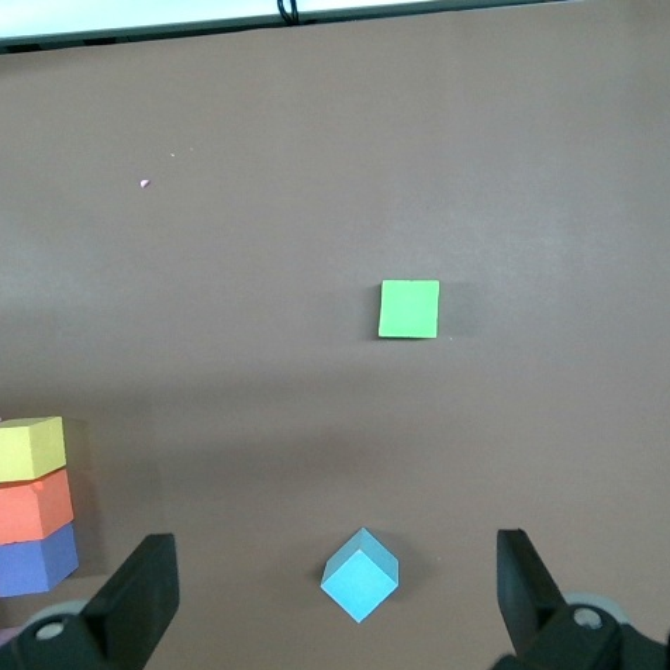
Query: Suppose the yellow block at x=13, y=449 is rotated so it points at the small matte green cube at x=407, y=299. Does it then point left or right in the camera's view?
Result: right
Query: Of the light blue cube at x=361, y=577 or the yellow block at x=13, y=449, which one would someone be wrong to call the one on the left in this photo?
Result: the light blue cube
